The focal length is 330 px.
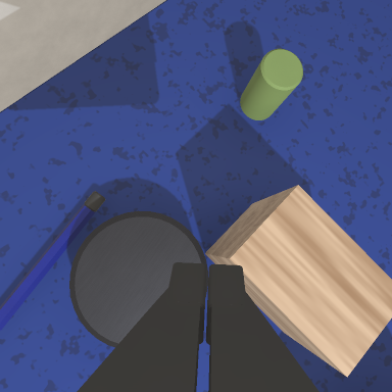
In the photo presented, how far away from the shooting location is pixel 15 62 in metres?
0.725

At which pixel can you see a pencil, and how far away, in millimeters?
[41,267], 218 millimeters

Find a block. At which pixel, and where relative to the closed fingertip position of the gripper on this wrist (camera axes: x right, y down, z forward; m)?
(310, 277), offset (0.055, 0.015, 0.064)

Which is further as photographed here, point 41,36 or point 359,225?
point 41,36

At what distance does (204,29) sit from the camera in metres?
0.267

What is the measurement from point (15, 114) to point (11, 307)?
13.4cm

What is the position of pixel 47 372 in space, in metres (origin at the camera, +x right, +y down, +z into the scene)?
(-0.098, 0.116, 0.218)

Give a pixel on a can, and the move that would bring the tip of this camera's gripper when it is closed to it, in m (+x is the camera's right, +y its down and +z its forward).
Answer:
(128, 271), offset (-0.045, 0.019, 0.100)

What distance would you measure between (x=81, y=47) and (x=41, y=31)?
14.1 cm

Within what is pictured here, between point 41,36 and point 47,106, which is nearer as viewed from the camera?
point 47,106

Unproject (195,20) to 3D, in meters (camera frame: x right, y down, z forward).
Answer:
(0.000, -0.144, 0.267)

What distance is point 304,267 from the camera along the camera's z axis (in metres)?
0.164

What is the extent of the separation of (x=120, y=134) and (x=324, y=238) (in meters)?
0.162

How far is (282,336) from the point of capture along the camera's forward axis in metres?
0.239

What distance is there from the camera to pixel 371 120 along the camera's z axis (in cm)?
27.4

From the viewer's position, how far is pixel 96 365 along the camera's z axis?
0.222 m

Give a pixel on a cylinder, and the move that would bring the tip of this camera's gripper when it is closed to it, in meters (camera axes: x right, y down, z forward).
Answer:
[271,84], offset (0.045, -0.098, 0.107)

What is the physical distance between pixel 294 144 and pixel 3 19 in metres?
0.631

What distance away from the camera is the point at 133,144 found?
0.247 metres

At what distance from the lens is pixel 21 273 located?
0.738ft
